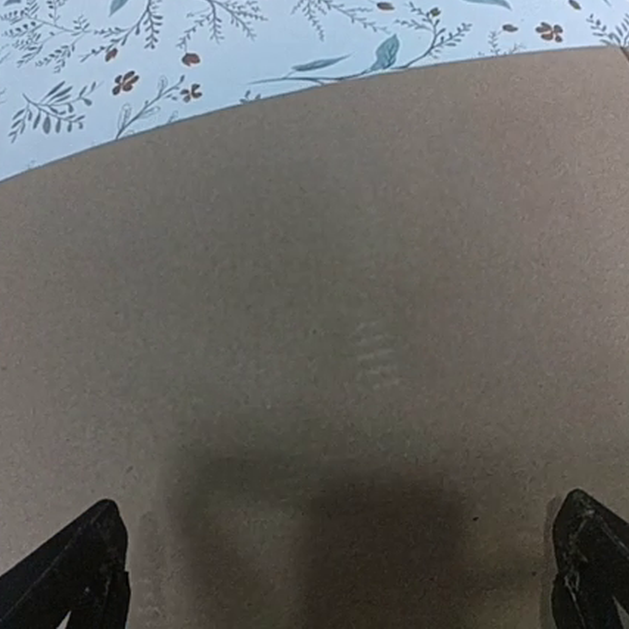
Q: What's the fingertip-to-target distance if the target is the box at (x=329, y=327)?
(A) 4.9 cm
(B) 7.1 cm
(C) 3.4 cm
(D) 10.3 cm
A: (A)
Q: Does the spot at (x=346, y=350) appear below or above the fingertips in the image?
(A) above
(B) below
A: (A)
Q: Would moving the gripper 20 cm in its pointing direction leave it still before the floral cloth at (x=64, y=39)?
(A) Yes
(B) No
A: (A)
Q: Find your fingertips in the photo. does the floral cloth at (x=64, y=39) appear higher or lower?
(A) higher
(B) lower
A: (A)
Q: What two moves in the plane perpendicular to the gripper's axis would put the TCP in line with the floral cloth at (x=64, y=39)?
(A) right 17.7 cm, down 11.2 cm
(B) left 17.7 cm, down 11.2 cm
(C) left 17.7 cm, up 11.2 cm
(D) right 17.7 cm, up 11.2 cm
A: (C)
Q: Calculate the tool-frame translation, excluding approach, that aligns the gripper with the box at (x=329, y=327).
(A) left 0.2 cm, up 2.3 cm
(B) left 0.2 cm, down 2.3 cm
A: (A)
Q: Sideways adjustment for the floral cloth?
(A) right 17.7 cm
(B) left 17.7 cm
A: (B)
